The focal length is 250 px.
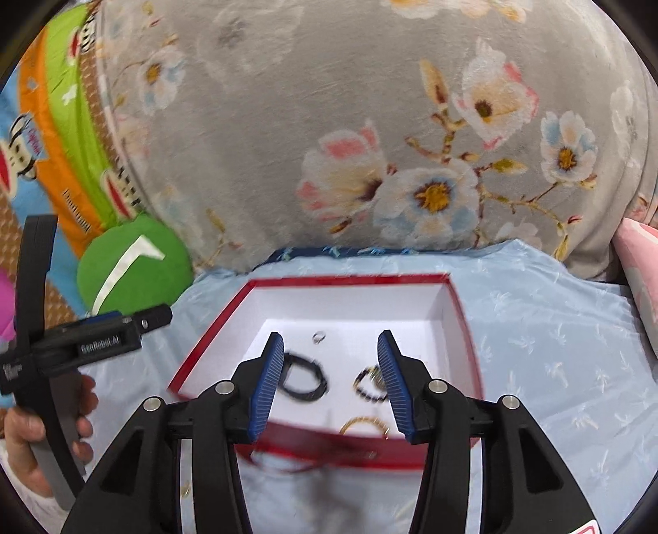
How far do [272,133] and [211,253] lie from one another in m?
0.368

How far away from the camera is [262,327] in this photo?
450 millimetres

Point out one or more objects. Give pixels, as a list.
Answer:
- dark beaded bracelet [367, 386]
- thin gold bangle [364, 425]

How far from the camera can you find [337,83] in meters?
0.321

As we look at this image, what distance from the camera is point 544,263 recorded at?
0.389m

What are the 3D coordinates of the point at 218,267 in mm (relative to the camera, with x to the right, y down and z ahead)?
(-307, -25, 654)

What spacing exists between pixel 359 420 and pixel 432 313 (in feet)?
0.681

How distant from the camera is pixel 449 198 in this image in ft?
1.401

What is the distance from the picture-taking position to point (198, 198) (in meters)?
0.516

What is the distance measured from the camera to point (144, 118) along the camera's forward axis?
1.281ft

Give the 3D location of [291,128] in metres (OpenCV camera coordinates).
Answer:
(-0.067, -0.256, 0.387)

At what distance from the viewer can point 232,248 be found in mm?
598

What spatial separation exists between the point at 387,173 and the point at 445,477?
453mm

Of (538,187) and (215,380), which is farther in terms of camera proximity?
(538,187)

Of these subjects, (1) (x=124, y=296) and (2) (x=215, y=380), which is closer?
(2) (x=215, y=380)

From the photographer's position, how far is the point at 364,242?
53.8 centimetres

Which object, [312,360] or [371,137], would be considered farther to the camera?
[371,137]

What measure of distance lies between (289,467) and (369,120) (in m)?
0.499
